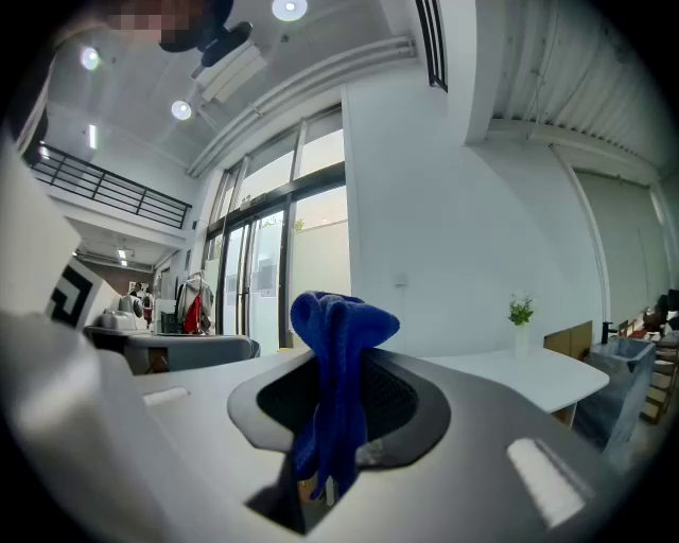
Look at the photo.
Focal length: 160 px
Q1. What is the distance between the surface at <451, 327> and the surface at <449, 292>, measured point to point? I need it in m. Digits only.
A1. 0.24

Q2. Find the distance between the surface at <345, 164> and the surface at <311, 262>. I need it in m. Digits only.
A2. 1.13

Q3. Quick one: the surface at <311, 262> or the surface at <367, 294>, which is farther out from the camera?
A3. surface at <311, 262>

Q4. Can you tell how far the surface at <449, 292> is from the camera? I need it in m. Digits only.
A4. 0.96

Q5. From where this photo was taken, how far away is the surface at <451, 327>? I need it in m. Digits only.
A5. 0.91

